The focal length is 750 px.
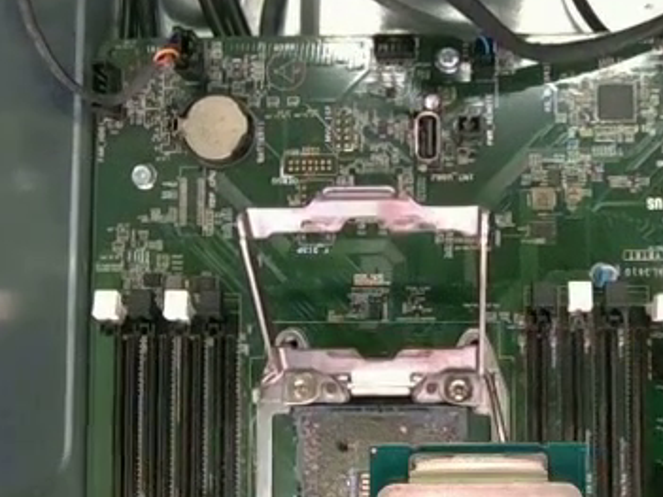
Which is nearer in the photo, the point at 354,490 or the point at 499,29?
the point at 499,29

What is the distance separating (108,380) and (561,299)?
0.138m

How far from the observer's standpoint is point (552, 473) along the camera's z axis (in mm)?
155

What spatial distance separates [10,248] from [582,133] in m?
0.164

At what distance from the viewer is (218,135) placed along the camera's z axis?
23.4cm

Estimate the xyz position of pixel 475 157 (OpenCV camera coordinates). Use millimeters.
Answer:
(44, -28, 226)

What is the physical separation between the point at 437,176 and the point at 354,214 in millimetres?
28

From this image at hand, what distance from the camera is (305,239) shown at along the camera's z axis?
227mm

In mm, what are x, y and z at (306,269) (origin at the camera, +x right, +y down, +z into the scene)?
(-7, 6, 232)

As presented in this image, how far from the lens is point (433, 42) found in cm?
23.1

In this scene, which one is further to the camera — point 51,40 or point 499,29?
point 51,40

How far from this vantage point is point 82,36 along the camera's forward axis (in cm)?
24.0

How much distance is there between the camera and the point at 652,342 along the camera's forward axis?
0.664 feet

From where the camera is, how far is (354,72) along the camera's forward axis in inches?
9.22

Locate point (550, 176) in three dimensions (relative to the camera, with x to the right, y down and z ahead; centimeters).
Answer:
(6.7, -2.2, 22.3)

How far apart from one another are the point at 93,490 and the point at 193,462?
0.104 feet

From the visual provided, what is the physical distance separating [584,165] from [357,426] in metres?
0.104

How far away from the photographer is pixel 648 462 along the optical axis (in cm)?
20.3

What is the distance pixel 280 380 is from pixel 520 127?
0.105 meters

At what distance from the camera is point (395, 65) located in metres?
0.232

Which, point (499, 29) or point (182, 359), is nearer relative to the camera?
point (499, 29)
